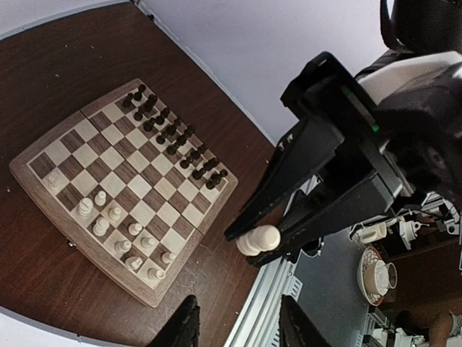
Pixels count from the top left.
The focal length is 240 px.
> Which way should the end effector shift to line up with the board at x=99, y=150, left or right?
Left.
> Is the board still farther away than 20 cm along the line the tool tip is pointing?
Yep.
